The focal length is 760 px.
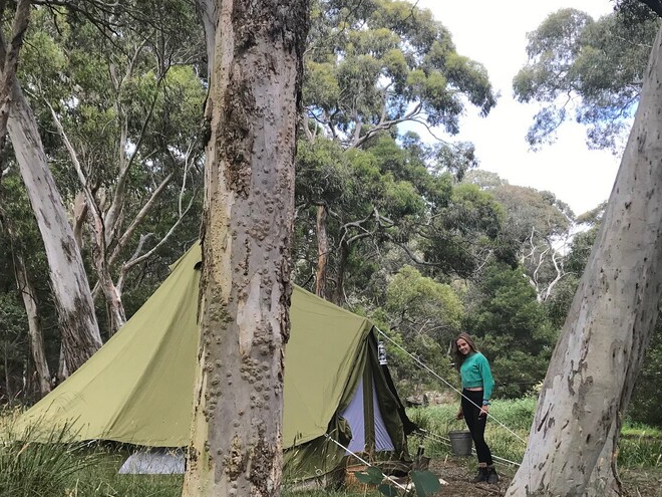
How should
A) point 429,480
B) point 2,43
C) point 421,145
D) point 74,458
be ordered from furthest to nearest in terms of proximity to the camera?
point 421,145 > point 2,43 > point 74,458 > point 429,480

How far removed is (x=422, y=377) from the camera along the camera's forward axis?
22.9 meters

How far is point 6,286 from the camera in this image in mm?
23925

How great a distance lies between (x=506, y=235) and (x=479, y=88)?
22.6ft

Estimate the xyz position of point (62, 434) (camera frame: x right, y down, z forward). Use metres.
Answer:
(-1.72, 1.19, 4.80)

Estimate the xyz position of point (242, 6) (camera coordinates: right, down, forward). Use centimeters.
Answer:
(-24, -65, 213)

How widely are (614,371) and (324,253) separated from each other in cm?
1585

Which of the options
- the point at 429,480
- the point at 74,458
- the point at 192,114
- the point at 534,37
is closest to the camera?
the point at 429,480

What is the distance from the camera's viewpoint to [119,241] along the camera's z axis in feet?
56.6

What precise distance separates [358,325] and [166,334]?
1.90 metres

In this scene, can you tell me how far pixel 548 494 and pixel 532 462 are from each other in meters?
0.19

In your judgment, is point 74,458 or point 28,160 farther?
point 28,160

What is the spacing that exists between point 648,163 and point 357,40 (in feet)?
62.3

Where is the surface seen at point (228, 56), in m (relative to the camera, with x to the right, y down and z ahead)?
(-0.28, -0.52, 2.13)

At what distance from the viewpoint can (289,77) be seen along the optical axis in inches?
85.0

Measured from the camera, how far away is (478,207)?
808 inches

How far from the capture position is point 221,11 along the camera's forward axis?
2.19 metres

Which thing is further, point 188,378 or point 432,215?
point 432,215

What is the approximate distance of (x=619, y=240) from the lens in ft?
12.9

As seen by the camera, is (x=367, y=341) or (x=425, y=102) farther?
(x=425, y=102)

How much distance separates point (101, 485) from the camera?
174 inches

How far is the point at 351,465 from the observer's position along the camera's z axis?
669 centimetres

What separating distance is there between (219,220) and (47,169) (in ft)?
29.3
